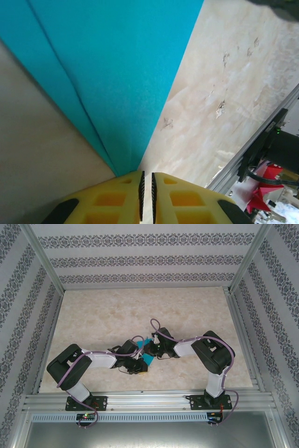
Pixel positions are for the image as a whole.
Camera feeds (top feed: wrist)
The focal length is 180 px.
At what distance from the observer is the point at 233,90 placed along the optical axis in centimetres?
14.1

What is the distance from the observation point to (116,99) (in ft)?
0.214

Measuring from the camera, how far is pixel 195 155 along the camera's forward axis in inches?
5.48

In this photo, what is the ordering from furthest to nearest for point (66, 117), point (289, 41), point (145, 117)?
point (289, 41), point (145, 117), point (66, 117)

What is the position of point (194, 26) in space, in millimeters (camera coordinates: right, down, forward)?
(21, -38, 79)

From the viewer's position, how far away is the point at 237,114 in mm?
175

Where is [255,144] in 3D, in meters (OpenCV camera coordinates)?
(0.179, 0.051, 0.298)

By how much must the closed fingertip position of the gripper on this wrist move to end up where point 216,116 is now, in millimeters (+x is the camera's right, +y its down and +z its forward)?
(53, -32, 45)

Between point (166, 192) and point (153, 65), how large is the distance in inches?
1.92

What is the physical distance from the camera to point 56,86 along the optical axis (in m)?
0.049

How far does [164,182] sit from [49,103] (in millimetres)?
55

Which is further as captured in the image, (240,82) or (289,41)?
(289,41)

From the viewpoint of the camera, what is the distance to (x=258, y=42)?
13.9 cm

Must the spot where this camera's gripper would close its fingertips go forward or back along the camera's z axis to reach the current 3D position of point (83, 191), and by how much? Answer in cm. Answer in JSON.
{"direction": "back", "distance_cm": 2.5}

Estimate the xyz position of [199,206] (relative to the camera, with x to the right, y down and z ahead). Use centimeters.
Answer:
(1.8, 3.1, 6.1)

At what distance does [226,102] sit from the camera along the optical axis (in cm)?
14.0

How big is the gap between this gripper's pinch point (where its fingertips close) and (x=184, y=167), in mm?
47

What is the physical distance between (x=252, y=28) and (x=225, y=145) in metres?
0.110

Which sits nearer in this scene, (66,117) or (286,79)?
(66,117)

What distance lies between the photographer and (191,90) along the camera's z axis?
0.098m

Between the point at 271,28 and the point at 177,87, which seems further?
the point at 271,28

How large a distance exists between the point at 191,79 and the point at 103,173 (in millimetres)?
62

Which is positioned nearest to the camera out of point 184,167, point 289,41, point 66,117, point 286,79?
point 66,117

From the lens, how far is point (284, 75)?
0.262 meters

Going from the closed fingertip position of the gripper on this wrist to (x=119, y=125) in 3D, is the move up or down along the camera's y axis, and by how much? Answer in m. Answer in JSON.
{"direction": "up", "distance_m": 0.030}

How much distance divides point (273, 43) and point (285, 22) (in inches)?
0.89

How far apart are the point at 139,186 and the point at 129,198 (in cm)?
1.1
